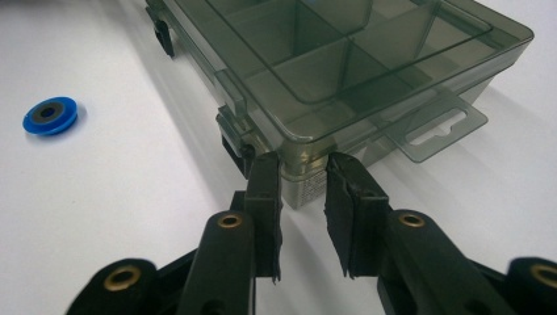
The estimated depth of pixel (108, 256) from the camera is 5 inches.
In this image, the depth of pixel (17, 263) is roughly 5 inches.
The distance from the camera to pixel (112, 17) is 9 inches.
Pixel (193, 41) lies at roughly 5 inches from the camera.
